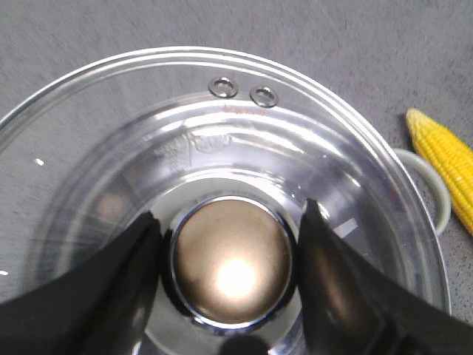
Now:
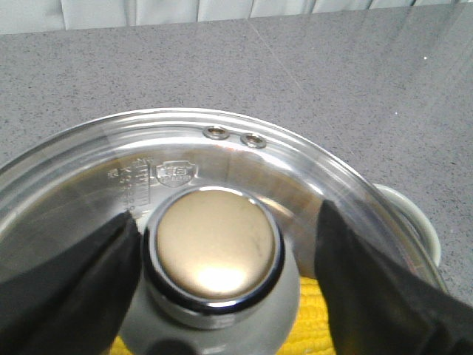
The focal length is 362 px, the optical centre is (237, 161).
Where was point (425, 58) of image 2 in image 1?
out of view
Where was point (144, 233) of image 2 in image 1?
on the gripper
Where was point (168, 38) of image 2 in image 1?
out of view
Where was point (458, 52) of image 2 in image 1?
out of view
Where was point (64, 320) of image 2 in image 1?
on the gripper
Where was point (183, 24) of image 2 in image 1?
out of view
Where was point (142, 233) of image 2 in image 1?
on the gripper
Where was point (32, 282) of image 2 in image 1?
on the gripper
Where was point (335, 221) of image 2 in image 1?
on the gripper
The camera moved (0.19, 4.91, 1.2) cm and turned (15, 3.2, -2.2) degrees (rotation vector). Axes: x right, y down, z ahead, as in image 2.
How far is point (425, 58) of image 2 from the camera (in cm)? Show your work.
Match in image 1: out of view, so can't triangulate
Depth by eye: about 62.0 cm
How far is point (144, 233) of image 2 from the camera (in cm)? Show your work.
Match in image 1: it moves with the camera, so can't triangulate
Depth by eye: about 11.4 cm
